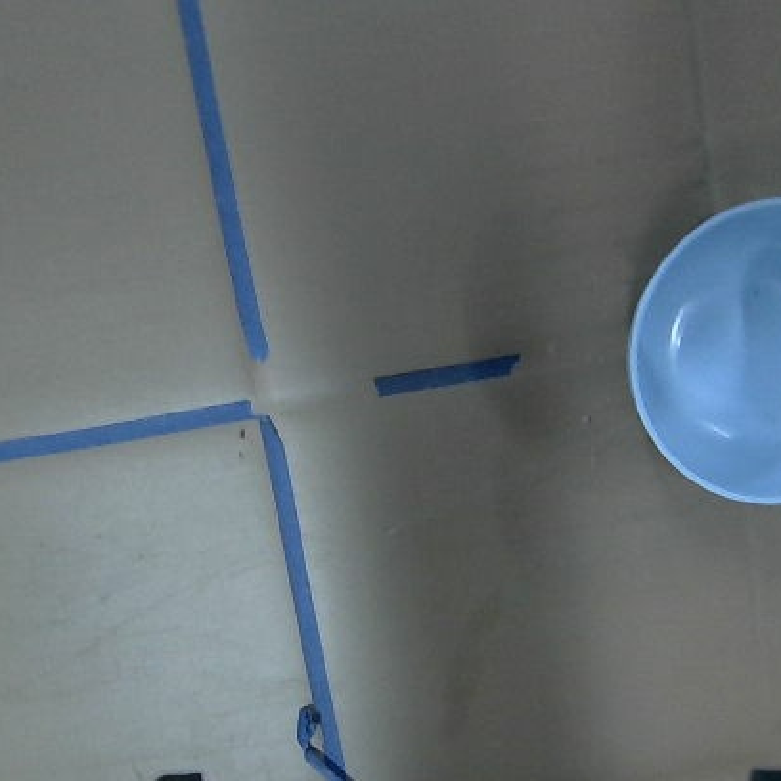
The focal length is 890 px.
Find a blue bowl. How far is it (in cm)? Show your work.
Location: (780, 324)
Endpoints: (777, 200), (777, 502)
Size in pixels = 502 - 200 = 302 px
Real size ~ 13.5 cm
Distance = focal length * real size / size in pixels = 890 * 13.5 / 302 = 39.8 cm
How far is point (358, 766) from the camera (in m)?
0.478
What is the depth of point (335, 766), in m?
0.477
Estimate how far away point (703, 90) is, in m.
0.433
